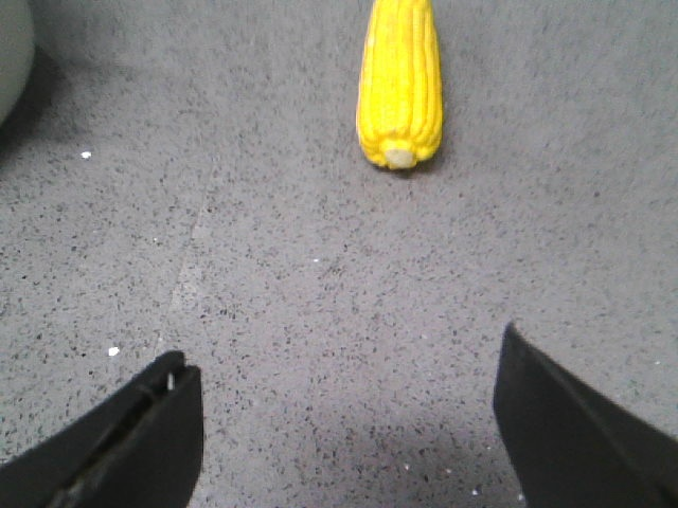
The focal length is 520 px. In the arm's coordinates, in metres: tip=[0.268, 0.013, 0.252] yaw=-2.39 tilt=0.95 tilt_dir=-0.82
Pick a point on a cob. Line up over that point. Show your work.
Cob: pixel (399, 79)
Going straight down, the gripper lands at: (347, 491)
Offset right in the picture ~ 0.035 m
Offset up in the picture ~ 0.214 m
Picture right, in the arm's axes = (cos(yaw), sin(yaw)) = (cos(-2.39), sin(-2.39)) = (-0.731, -0.683)
Picture up, in the arm's axes = (-sin(yaw), cos(yaw)) = (0.683, -0.731)
Move = offset right * picture right + offset up * picture up = 0.035 * (-0.731, -0.683) + 0.214 * (0.683, -0.731) = (0.121, -0.180) m
Target = tip + move = (0.268, 0.013) + (0.121, -0.180) = (0.389, -0.167) m
Length of the move = sqrt(0.121**2 + (-0.180)**2) = 0.217 m
Lined up before the move (within 0.02 m)? 0.217 >= 0.02, so no
